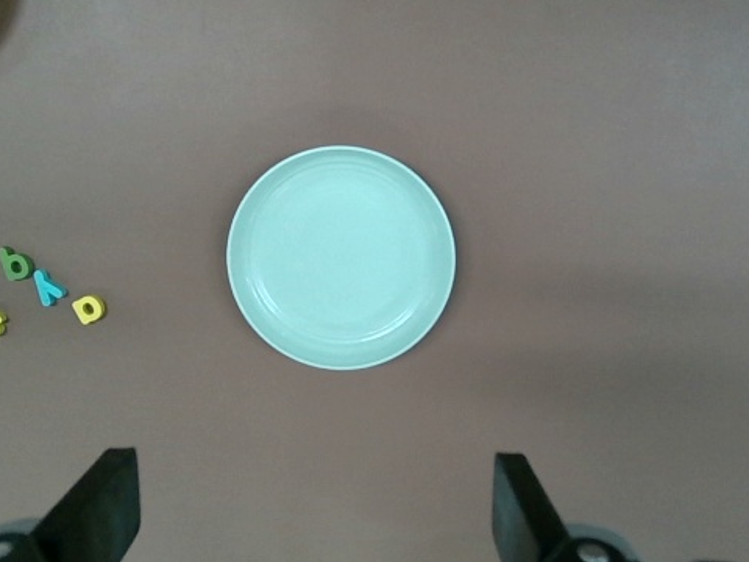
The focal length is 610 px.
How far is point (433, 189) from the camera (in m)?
0.534
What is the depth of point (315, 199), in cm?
53.7
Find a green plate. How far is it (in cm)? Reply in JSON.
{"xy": [340, 258], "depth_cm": 54.6}
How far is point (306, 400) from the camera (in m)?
0.579
